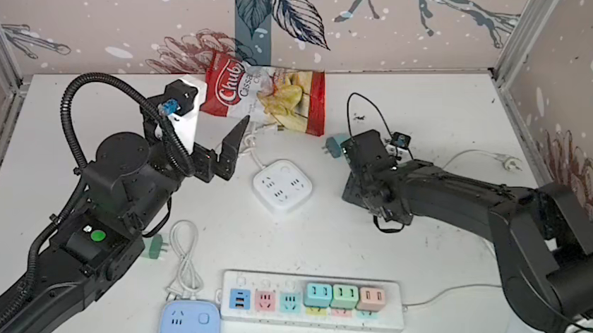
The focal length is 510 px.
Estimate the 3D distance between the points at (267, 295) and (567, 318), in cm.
46.5
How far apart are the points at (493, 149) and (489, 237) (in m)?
0.627
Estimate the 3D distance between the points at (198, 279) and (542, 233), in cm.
55.1
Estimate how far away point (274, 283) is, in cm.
87.5
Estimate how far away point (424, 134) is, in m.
1.118
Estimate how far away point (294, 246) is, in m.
0.959
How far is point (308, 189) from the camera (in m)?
1.001
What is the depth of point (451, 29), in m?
1.184
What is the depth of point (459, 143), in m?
1.104
